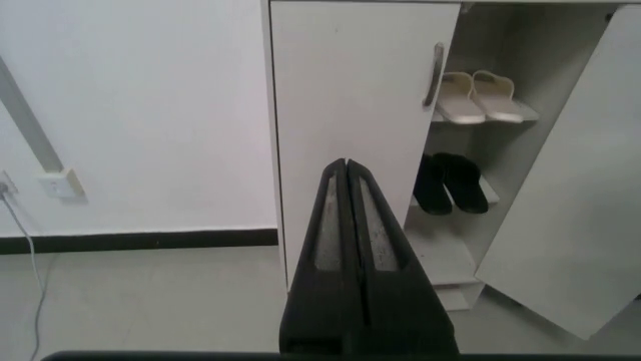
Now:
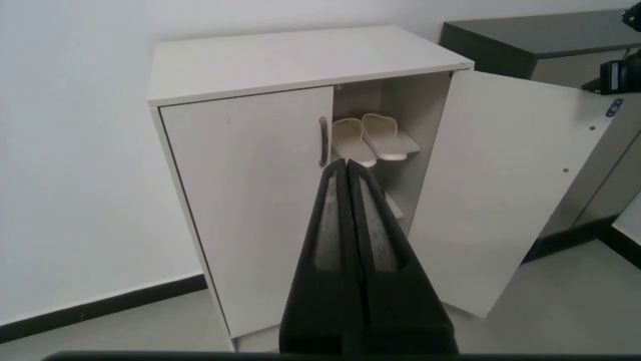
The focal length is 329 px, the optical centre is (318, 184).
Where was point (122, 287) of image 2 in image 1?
[194, 225]
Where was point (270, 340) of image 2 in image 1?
hidden
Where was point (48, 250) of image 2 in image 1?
[140, 172]
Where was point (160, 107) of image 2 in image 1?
[271, 2]
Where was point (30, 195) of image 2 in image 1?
[135, 114]
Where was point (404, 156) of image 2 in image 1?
[520, 120]
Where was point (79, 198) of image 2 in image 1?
[174, 125]
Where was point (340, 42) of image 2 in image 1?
out of view
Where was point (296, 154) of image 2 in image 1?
[401, 86]
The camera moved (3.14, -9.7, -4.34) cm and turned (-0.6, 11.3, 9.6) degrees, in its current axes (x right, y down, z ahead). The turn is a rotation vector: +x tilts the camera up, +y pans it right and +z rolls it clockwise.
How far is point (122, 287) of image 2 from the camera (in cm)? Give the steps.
In image 1: (194, 225)
Lens distortion: small
With the camera's turn undone = (194, 225) rotated by (0.6, -11.3, -9.6) degrees = (123, 253)
Parallax in y = 253 − 287 = -34 px
Pixels from centre = 253 − 184 = 69 px
Depth = (focal length × move down − pixels from centre × move ahead) ÷ parallax = (329 × (-9.7) − 69 × (-4.34)) ÷ (-34) = (-3191.3 − (-299.46)) ÷ (-34) = -2891.84 ÷ (-34) = 85.1 cm
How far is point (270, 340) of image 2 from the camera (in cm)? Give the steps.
In image 1: hidden, so can't triangulate
Depth by eye ≈ 82.0 cm
